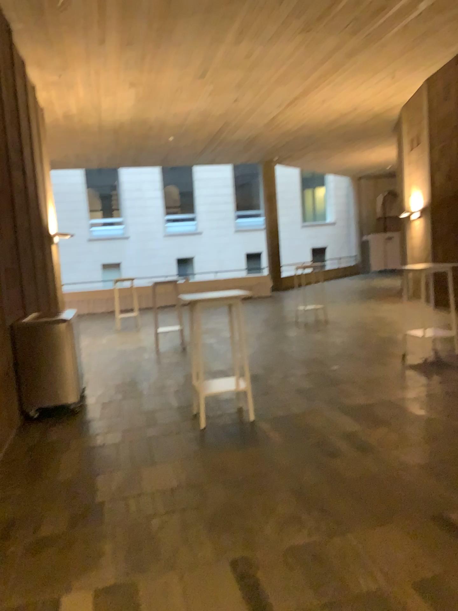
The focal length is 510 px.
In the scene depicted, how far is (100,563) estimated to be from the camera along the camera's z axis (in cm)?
262

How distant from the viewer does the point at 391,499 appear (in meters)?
3.06

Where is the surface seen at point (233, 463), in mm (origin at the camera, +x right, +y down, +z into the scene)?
(43, 1217, 3781)

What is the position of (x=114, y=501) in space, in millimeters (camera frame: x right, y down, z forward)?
(-735, 1311, 3303)

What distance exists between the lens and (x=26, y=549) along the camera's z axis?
2.84 m

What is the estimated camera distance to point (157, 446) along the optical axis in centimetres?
422

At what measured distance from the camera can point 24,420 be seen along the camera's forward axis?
5.00m

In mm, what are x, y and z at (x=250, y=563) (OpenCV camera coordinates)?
(111, 1307, 2520)

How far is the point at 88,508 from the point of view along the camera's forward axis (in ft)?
10.6

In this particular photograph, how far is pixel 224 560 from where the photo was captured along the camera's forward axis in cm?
256

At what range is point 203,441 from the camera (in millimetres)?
4262

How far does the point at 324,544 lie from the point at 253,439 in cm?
162

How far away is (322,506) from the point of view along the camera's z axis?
305cm

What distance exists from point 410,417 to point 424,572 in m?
2.16
